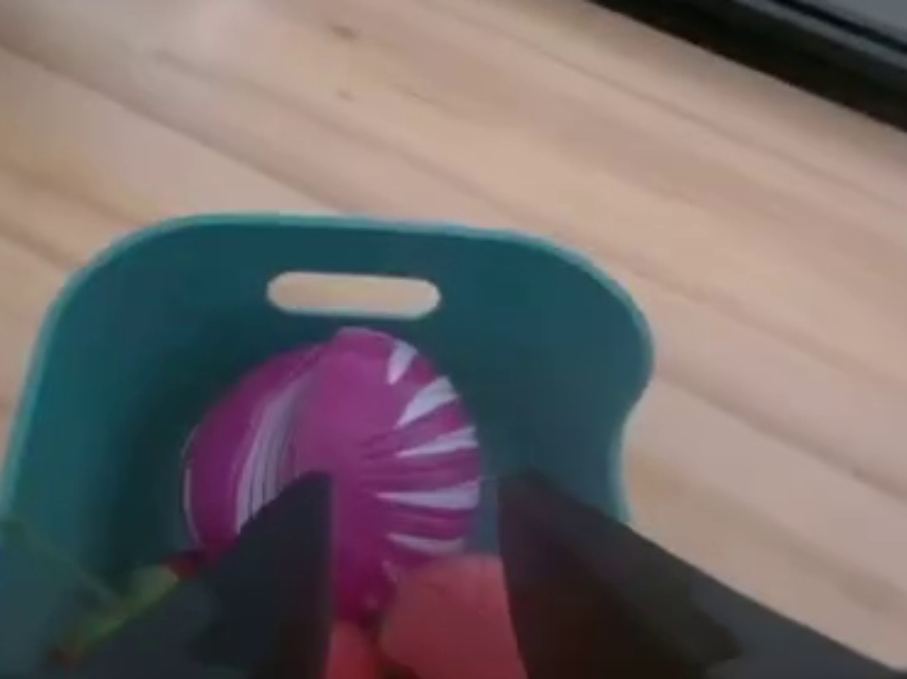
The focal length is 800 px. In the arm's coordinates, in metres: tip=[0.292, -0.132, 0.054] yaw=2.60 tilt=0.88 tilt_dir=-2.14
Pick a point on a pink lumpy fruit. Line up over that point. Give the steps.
Pink lumpy fruit: pixel (349, 413)
Going straight down, the gripper lands at: (407, 555)
Gap right in the picture ≈ -0.010 m
Gap up in the picture ≈ 0.024 m
Picture right, in the arm's axes = (cos(yaw), sin(yaw)) = (cos(2.60), sin(2.60)) = (-0.857, 0.516)
Picture up, in the arm's axes = (-sin(yaw), cos(yaw)) = (-0.516, -0.857)
Move = gap right · picture right + gap up · picture up = -0.010 · (-0.857, 0.516) + 0.024 · (-0.516, -0.857) = (-0.004, -0.026) m
Target = tip + move = (0.292, -0.132) + (-0.004, -0.026) = (0.288, -0.158) m
Distance to move = √((-0.004)² + (-0.026)²) = 0.026 m
Lined up to begin with (within 0.02 m)? 0.026 ≥ 0.02, so no
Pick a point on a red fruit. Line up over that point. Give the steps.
Red fruit: pixel (354, 677)
Going straight down, the gripper lands at: (407, 555)
Gap right in the picture ≈ -0.008 m
Gap up in the picture ≈ -0.019 m
Picture right, in the arm's axes = (cos(yaw), sin(yaw)) = (cos(2.60), sin(2.60)) = (-0.857, 0.516)
Picture up, in the arm's axes = (-sin(yaw), cos(yaw)) = (-0.516, -0.857)
Move = gap right · picture right + gap up · picture up = -0.008 · (-0.857, 0.516) + (-0.019) · (-0.516, -0.857) = (0.017, 0.012) m
Target = tip + move = (0.292, -0.132) + (0.017, 0.012) = (0.309, -0.120) m
Distance to move = √(0.017² + 0.012²) = 0.021 m
Lined up to begin with (within 0.02 m)? 0.021 ≥ 0.02, so no
